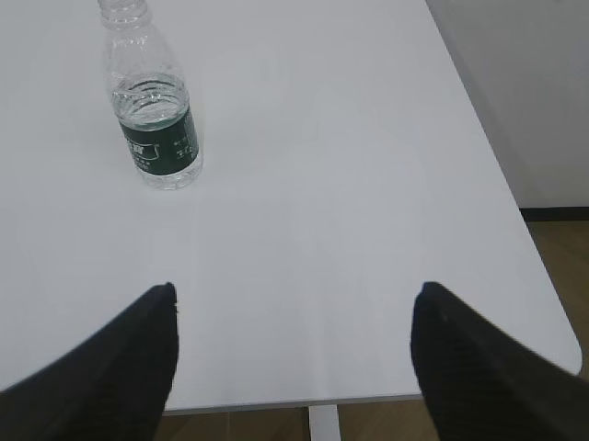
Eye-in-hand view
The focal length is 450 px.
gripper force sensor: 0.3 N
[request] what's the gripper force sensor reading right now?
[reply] the gripper force sensor reads 0.3 N.
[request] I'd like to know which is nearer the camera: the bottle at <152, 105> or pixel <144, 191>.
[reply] The closer one is the bottle at <152, 105>.
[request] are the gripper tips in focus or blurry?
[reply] they look dark and blurry.
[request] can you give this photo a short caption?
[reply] a bottle on a white table
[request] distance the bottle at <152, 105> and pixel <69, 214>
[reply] Close to 0.124 m.
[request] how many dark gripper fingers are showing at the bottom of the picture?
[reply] two
